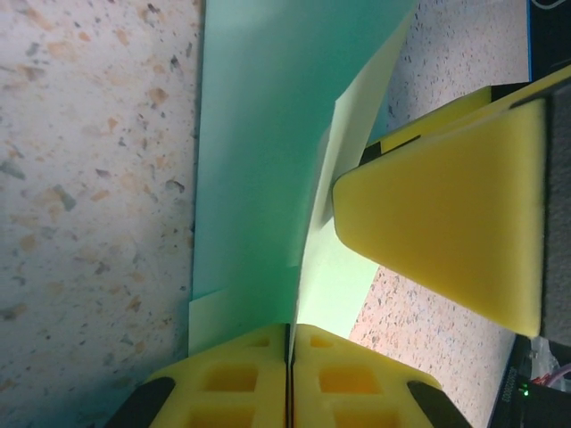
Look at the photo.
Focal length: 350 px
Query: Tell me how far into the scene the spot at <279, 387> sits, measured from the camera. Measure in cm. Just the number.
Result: 6.1
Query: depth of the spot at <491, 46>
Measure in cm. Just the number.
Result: 28.3
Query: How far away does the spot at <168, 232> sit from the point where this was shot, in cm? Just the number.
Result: 7.6
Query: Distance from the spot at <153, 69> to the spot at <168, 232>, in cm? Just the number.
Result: 3.5
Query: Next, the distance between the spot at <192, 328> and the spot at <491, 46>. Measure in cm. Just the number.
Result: 32.3
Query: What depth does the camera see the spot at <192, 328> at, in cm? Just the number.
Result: 8.1
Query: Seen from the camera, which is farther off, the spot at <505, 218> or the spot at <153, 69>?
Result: spot at <153, 69>
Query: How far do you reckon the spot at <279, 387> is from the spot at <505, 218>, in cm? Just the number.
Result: 4.6
